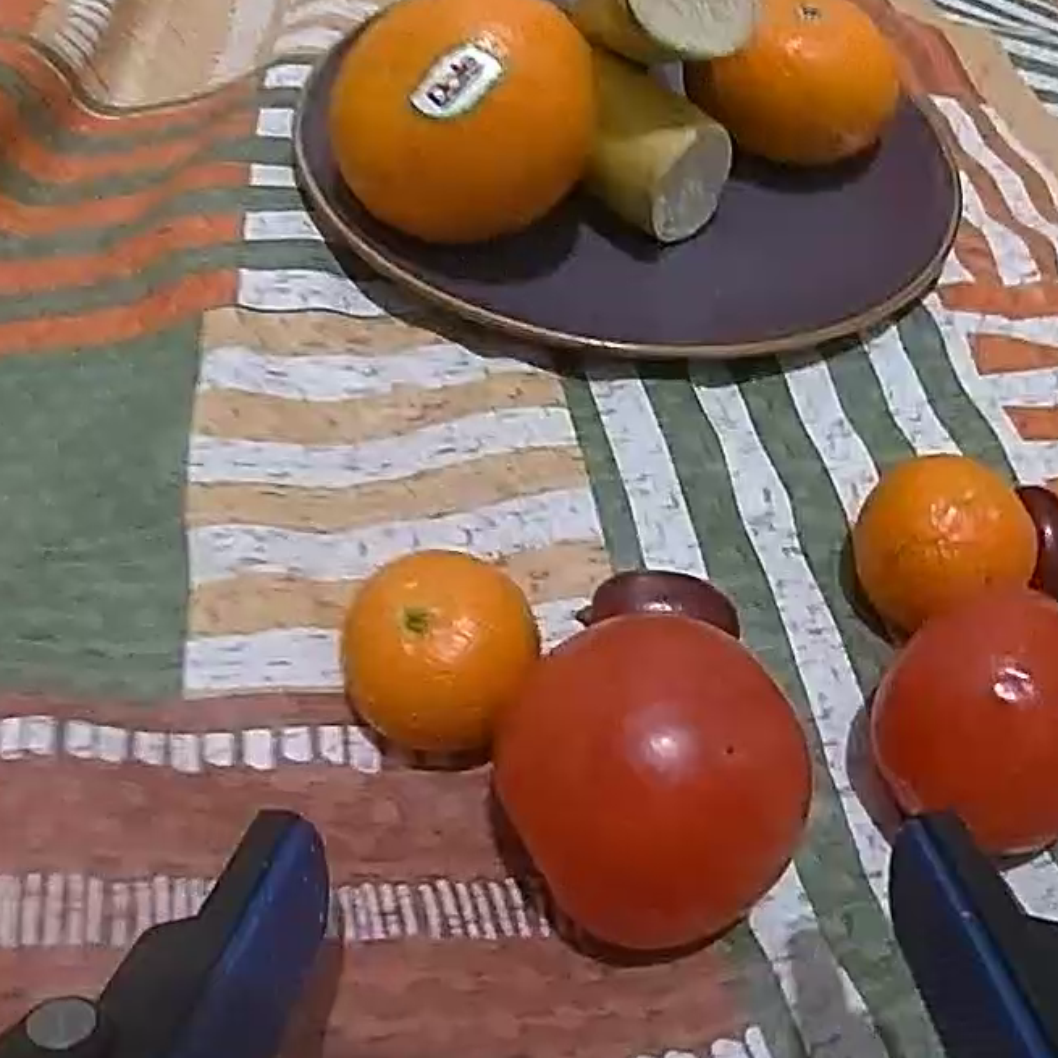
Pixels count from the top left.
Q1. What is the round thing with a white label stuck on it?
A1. It is an orange.

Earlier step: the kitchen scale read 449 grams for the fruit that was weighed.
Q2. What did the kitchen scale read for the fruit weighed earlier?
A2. The kitchen scale read 449 grams.

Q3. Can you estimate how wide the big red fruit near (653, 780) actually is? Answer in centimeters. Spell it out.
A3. Four centimetres

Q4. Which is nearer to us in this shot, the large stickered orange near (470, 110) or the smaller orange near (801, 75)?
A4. The large stickered orange

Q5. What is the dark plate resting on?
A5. The dark plate is resting on a patterned, striped cloth.

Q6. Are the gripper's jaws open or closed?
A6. Open

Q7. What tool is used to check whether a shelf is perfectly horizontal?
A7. A spirit level

